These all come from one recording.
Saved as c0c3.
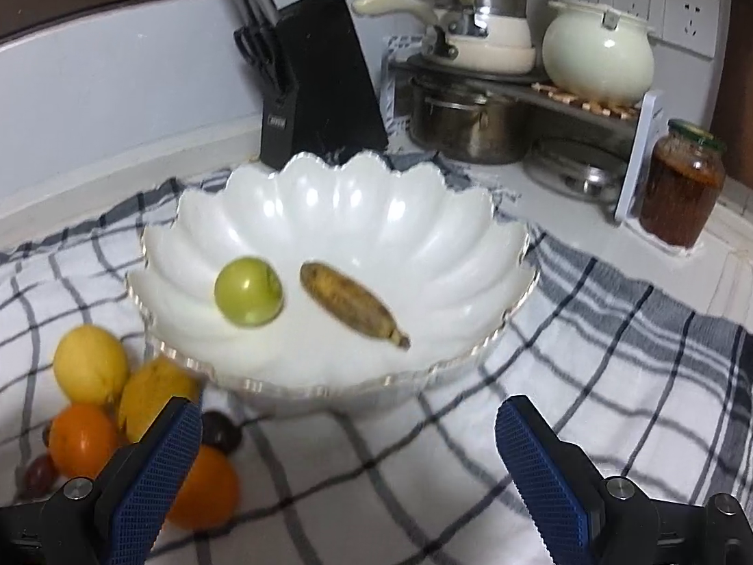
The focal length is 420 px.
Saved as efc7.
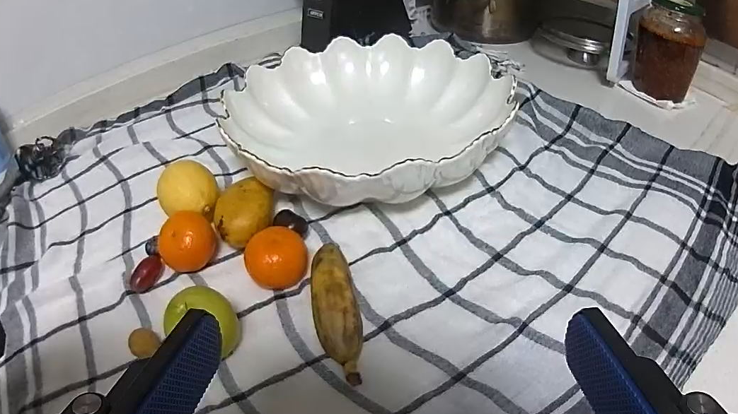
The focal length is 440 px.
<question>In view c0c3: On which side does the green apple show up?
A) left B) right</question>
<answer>A</answer>
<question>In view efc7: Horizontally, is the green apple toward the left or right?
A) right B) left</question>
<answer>B</answer>
